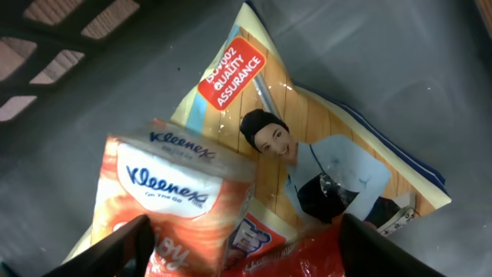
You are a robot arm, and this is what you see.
Input: The shiny red packet at (299,258) — how much sideways and how much up or down to line up (inches)?
Output: Right: 0.9 inches and down: 0.8 inches.
Input: Compute the depth of the shiny red packet at (299,258) in camera coordinates. Answer in inches.
Output: About 4.2 inches.
Input: Estimate the distance from the fingertips to the flat packet at (323,154). Answer in inches.
Output: About 1.7 inches.
Input: What's the straight-line gap from fingertip to the orange Kleenex tissue pack at (173,191) (inches)?
Output: About 1.2 inches.
